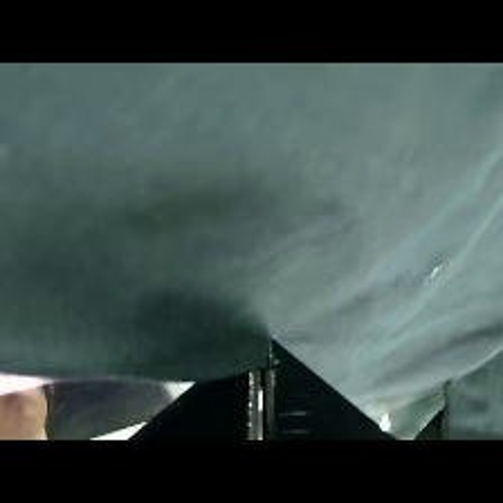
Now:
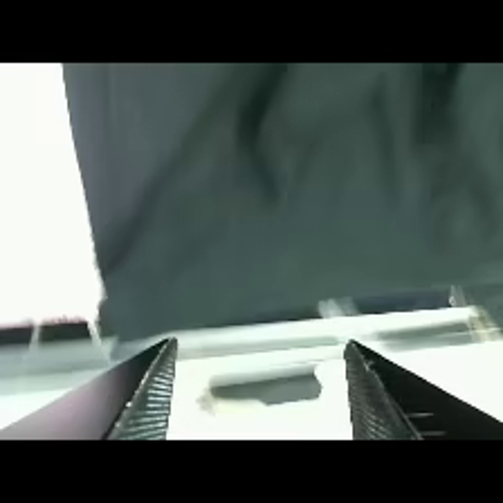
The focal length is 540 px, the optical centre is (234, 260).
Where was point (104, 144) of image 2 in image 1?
out of view
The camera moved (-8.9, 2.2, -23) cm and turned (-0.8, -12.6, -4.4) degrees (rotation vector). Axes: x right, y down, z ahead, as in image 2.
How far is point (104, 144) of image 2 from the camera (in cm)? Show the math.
Same point in image 1: out of view, so can't triangulate
Depth ≈ 28.0 cm
